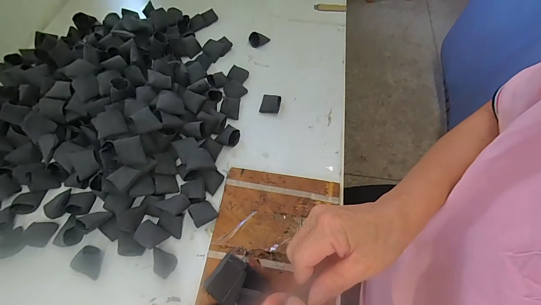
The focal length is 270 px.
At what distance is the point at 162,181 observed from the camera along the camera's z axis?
16.60 inches

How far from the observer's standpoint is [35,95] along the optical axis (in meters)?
0.48

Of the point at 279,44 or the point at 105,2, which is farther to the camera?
the point at 105,2

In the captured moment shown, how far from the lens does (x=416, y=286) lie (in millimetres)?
280

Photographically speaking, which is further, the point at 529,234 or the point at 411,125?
the point at 411,125

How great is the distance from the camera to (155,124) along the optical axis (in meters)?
0.41

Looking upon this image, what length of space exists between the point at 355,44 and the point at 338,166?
135.7 centimetres

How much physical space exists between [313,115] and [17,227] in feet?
1.65

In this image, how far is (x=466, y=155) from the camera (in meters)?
0.28

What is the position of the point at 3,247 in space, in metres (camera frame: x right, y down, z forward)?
(-0.384, 0.137, 0.388)

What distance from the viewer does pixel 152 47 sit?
0.54m

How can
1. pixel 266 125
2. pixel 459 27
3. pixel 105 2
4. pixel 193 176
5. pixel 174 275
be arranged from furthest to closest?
pixel 459 27, pixel 105 2, pixel 266 125, pixel 193 176, pixel 174 275

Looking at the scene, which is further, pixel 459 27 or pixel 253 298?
pixel 459 27

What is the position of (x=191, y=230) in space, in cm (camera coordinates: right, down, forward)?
(-11.7, 11.6, 40.2)

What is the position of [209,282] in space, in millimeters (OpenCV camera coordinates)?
(-80, 170, 354)

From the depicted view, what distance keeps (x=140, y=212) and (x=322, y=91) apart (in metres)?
0.39

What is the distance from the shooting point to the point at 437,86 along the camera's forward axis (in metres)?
1.49

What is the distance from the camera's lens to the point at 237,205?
1.338 ft

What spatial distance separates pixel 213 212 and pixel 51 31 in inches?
25.74

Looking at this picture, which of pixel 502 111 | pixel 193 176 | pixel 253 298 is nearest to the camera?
pixel 502 111

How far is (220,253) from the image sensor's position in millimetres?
374

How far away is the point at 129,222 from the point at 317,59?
0.47m

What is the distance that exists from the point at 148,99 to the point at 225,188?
7.95 inches
